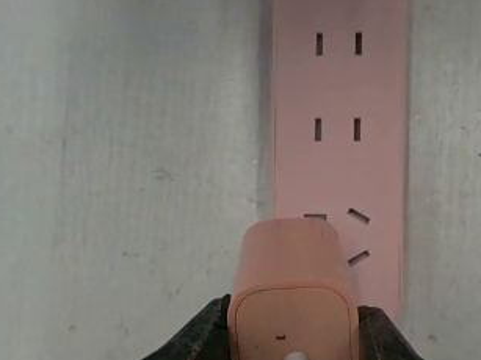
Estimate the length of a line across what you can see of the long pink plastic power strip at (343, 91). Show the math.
Real size ~ 4.3 cm
Opposite edges: (273, 90), (406, 92)
Size in pixels = sqrt((406 - 273)**2 + (92 - 90)**2) = 133 px
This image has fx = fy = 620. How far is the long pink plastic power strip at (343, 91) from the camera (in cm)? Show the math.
Depth = focal length * real size / size in pixels = 620 * 4.3 / 133 = 20.0 cm
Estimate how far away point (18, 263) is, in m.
0.239
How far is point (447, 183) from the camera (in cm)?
22.5
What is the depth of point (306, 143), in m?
0.199
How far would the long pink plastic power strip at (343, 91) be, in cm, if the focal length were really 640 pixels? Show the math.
Depth = focal length * real size / size in pixels = 640 * 4.3 / 133 = 20.7 cm
